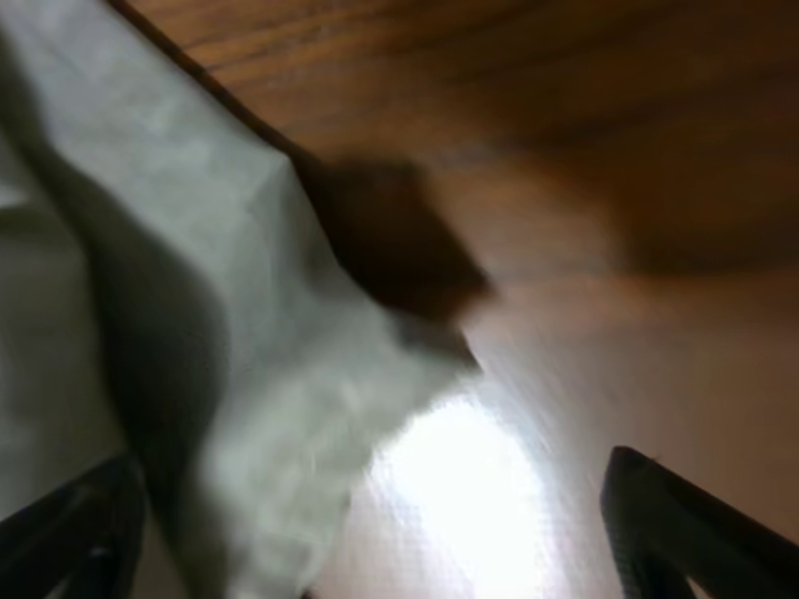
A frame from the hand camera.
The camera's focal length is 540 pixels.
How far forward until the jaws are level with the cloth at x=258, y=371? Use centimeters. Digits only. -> 5.7
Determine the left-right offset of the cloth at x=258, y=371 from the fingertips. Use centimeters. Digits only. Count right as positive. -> -3.1
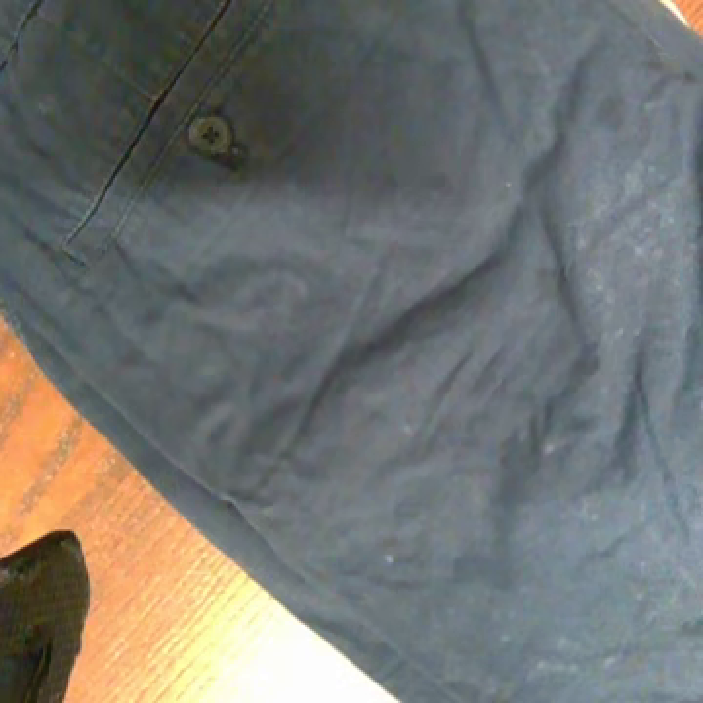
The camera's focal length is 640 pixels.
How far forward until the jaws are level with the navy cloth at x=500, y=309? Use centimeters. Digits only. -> 16.1
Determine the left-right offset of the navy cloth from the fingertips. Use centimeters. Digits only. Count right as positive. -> 4.1
